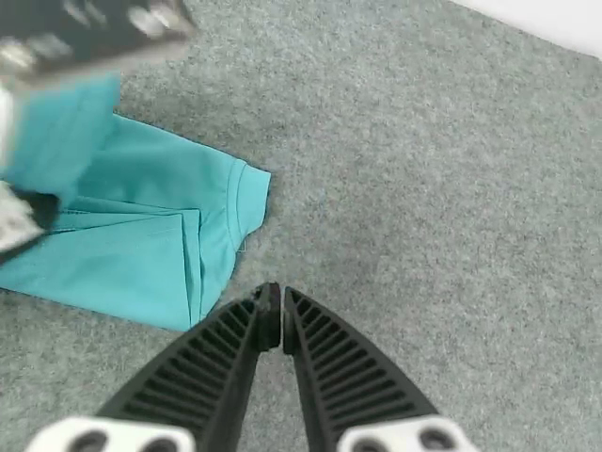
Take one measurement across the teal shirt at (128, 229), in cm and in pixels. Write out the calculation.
Physical size ≈ 13.5 cm
Endpoints: (107, 314), (155, 127)
Size in the image = √((155 - 107)² + (314 - 127)²) = 193 px
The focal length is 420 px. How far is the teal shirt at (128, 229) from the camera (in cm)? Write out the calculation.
Depth = focal length × physical size / size in the image = 420 × 13.5 / 193 = 29.4 cm
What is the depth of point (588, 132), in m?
0.475
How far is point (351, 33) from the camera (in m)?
0.400
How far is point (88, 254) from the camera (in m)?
0.273
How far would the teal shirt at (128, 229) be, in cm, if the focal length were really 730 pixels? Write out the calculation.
Depth = focal length × physical size / size in the image = 730 × 13.5 / 193 = 51.1 cm
